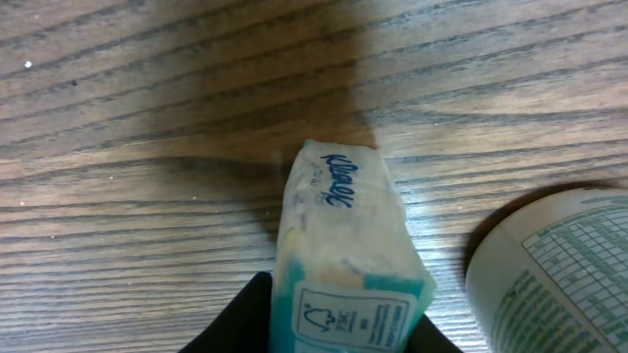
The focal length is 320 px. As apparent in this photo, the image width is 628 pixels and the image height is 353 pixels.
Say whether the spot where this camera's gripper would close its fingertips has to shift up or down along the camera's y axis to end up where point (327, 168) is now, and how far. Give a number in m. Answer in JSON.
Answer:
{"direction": "up", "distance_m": 0.036}

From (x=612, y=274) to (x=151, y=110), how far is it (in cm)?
12.1

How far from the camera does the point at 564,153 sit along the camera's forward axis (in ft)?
0.307

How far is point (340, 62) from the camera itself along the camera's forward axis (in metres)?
0.082

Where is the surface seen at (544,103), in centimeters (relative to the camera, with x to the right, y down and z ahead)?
(6.3, -2.0, 8.7)

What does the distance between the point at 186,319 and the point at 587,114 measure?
0.153 metres

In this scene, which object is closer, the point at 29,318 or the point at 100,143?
the point at 100,143

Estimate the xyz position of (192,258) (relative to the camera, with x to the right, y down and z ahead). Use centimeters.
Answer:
(-4.3, 2.9, 11.3)

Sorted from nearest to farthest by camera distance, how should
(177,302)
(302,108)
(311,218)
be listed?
(311,218) < (302,108) < (177,302)

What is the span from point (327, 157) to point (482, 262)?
6.4 centimetres

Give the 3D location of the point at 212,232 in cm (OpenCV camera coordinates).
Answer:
(-3.5, 1.9, 10.8)

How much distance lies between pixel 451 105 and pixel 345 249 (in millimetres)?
54

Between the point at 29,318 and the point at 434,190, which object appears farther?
the point at 29,318

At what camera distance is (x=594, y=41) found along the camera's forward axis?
80 mm

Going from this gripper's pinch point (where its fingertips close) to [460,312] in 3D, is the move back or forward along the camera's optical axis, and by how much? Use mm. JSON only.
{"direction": "forward", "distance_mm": 30}

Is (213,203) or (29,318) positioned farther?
(29,318)

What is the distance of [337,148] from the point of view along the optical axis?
9.0 centimetres

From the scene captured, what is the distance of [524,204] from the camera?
0.335 feet

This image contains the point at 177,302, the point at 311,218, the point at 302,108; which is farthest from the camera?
the point at 177,302

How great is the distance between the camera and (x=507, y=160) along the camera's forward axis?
95mm

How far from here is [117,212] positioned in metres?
0.104

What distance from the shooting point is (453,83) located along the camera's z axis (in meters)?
0.085

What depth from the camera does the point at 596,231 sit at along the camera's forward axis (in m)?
0.082

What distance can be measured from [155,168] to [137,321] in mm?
73

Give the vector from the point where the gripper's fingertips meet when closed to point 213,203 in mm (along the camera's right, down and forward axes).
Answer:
(-32, -25, 7)

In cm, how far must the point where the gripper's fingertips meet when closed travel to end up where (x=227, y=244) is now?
3.4
